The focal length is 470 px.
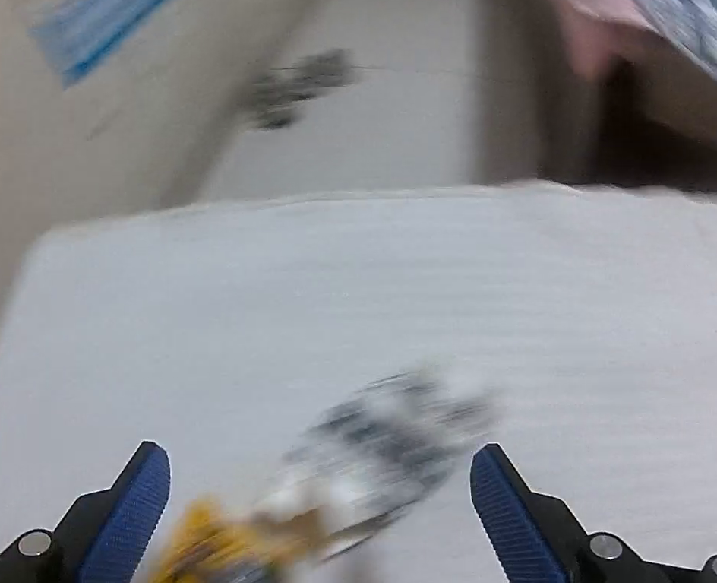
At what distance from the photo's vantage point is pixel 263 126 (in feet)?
3.485

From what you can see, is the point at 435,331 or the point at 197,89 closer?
the point at 435,331

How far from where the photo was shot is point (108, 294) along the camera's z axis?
253 mm

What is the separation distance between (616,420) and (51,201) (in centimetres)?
72.2

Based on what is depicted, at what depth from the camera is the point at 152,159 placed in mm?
801

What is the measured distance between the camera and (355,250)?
247 mm

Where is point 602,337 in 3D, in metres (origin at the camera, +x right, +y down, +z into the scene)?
(0.121, 0.020, 0.207)

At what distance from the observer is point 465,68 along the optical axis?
3.690 feet

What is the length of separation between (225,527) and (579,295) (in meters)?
0.199

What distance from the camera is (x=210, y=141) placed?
0.983 m

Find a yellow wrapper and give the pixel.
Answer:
[243,552]

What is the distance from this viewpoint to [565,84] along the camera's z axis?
685 millimetres

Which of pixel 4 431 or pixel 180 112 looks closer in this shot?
pixel 4 431

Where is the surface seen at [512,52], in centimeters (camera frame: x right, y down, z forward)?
(44.7, -68.4, 116.0)

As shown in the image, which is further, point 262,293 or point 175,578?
point 262,293

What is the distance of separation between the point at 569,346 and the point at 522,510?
0.141 m

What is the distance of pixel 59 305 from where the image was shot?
0.837ft

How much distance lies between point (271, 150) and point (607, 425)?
3.140ft
